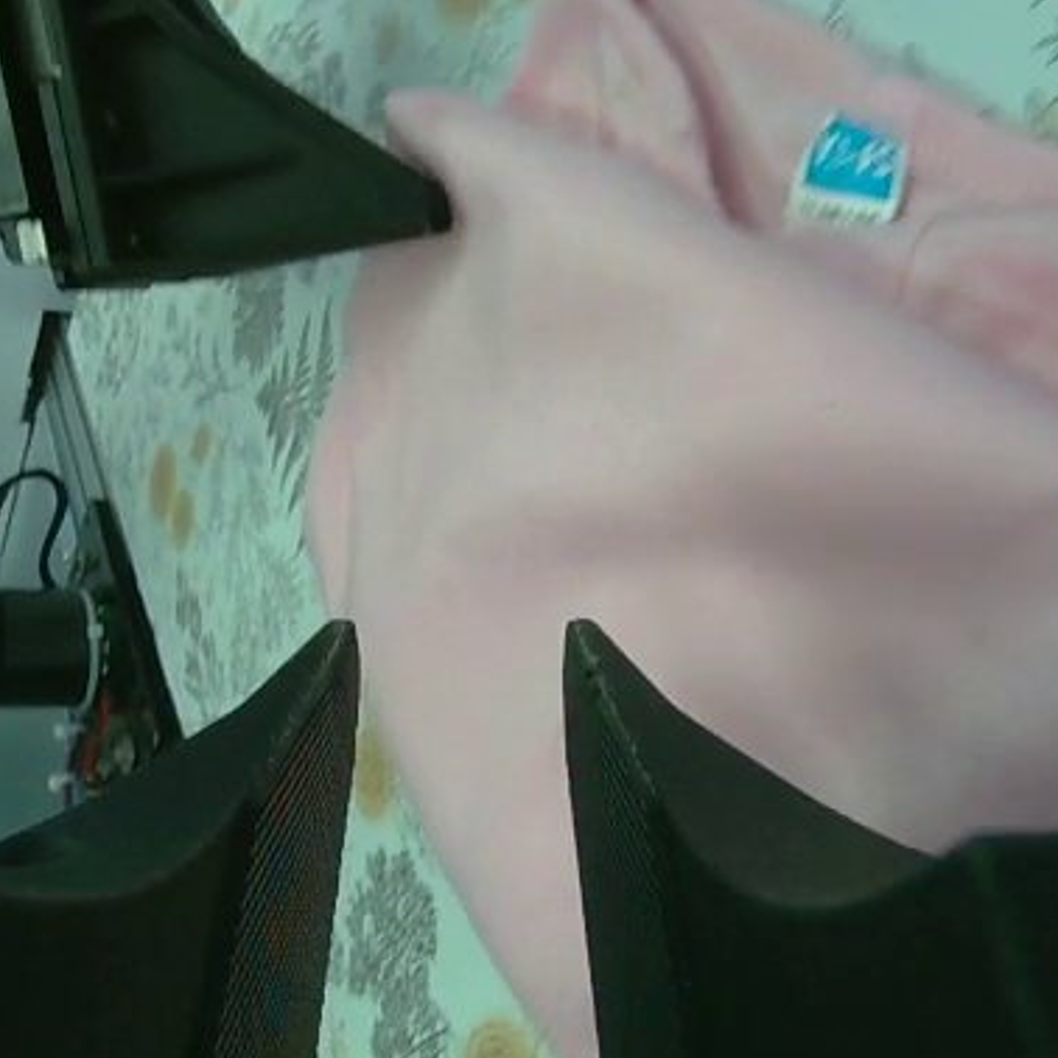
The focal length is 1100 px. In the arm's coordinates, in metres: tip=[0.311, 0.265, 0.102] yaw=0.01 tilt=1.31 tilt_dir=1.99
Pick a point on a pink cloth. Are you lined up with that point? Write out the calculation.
Pink cloth: pixel (961, 502)
Where the gripper would land if lowered vertically: (793, 663)
Offset right in the picture ≈ 0.034 m
Offset up in the picture ≈ 0.022 m
Picture right, in the arm's axes = (cos(yaw), sin(yaw)) = (cos(0.01), sin(0.01)) = (1.000, 0.010)
Picture up, in the arm's axes = (-sin(yaw), cos(yaw)) = (-0.010, 1.000)
Move = offset right * picture right + offset up * picture up = 0.034 * (1.000, 0.010) + 0.022 * (-0.010, 1.000) = (0.034, 0.022) m
New position = tip + move = (0.311, 0.265) + (0.034, 0.022) = (0.345, 0.287) m
Length of the move = sqrt(0.034^2 + 0.022^2) = 0.040 m
Lined up (within 0.02 m)? 0.040 >= 0.02, so no
